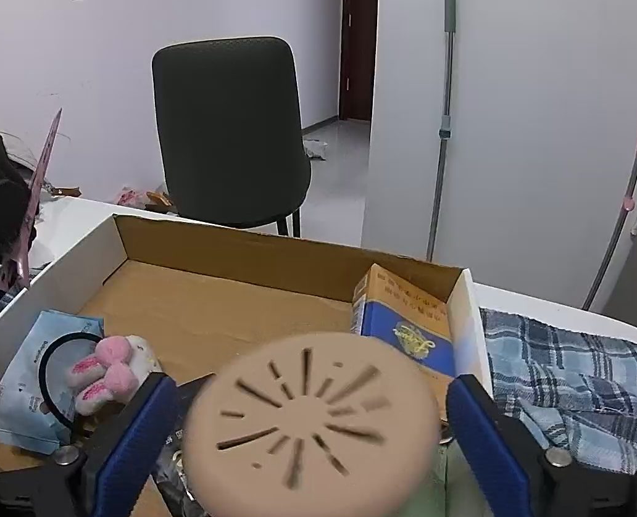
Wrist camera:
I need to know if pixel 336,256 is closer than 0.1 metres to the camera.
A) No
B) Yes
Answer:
A
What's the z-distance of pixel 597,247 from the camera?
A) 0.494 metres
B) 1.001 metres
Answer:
B
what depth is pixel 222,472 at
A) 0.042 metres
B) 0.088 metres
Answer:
B
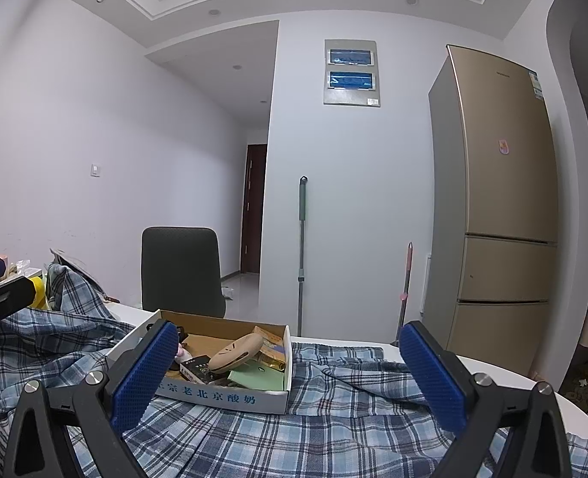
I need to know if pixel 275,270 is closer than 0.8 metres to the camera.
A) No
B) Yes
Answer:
A
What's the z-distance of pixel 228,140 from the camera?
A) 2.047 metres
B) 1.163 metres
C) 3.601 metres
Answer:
C
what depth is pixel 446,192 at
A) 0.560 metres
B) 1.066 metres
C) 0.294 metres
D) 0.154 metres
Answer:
B
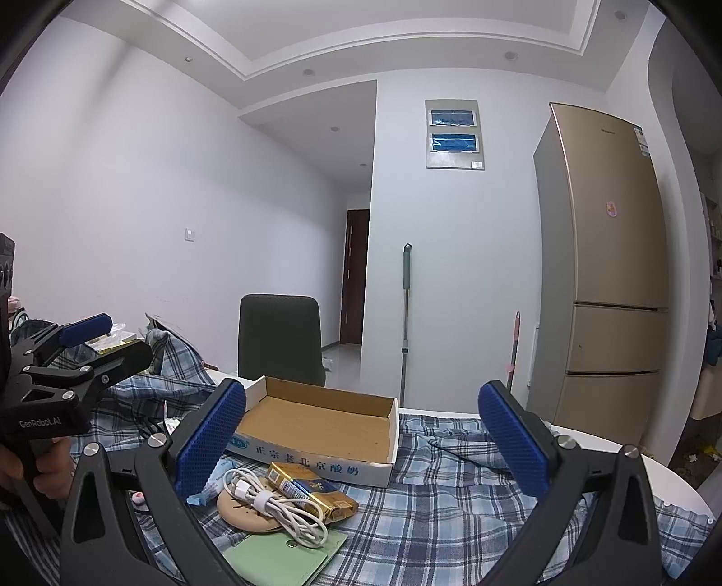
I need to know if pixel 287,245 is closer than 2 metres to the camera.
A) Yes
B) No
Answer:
B
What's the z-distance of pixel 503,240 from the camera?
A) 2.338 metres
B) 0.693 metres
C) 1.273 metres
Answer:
C
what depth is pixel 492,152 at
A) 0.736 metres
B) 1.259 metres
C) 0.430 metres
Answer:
B
